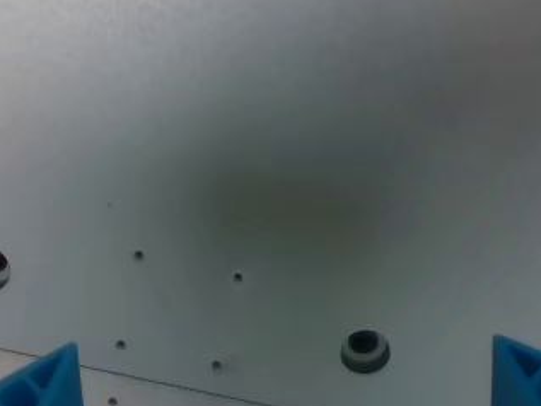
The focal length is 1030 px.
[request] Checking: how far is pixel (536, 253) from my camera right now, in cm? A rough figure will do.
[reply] About 37 cm from the camera.
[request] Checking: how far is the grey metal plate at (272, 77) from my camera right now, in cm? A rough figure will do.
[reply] About 35 cm from the camera.
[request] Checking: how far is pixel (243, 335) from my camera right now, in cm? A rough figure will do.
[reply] About 38 cm from the camera.
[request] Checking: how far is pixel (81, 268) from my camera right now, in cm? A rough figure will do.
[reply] About 38 cm from the camera.
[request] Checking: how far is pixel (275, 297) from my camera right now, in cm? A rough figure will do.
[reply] About 38 cm from the camera.
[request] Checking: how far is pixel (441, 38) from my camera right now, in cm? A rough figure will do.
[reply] About 35 cm from the camera.
